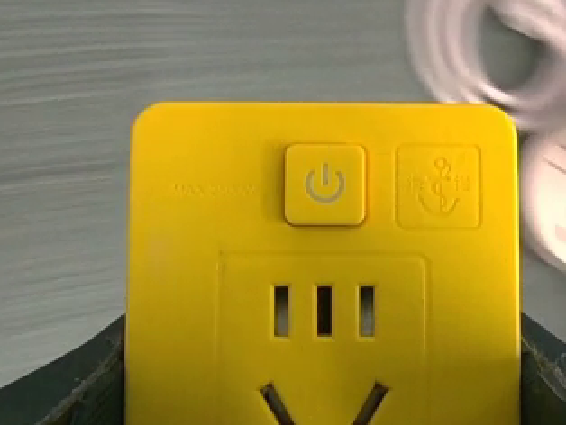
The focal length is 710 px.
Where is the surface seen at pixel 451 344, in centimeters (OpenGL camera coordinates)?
(2.5, -1.9, -10.1)

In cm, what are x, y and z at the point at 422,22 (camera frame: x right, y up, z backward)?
(7.9, 10.7, -39.4)

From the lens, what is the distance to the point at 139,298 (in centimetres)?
10.3

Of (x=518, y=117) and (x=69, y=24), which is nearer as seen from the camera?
(x=69, y=24)

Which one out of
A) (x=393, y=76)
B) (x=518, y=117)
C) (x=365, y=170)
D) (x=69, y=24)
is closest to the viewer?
(x=365, y=170)

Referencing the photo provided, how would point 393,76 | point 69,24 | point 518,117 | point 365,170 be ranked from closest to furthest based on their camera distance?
point 365,170 < point 69,24 < point 393,76 < point 518,117

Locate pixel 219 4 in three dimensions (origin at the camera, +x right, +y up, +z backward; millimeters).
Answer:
(-31, 101, -349)

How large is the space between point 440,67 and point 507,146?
30.9 centimetres

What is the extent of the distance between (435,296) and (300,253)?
0.02 m

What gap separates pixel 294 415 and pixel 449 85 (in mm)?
329

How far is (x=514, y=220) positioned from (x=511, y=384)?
2.4 cm

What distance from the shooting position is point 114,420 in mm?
101

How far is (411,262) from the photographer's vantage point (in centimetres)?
10.2

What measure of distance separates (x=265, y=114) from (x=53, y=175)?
23.9cm

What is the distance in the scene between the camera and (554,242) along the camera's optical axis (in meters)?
0.40

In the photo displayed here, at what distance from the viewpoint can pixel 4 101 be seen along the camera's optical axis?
313 millimetres

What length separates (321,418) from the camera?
0.10 meters

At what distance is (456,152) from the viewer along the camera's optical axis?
10.4cm

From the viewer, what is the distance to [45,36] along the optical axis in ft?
1.04

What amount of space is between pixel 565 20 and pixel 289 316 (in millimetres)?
389

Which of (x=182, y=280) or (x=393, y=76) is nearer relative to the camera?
(x=182, y=280)

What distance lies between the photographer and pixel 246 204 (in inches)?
4.04
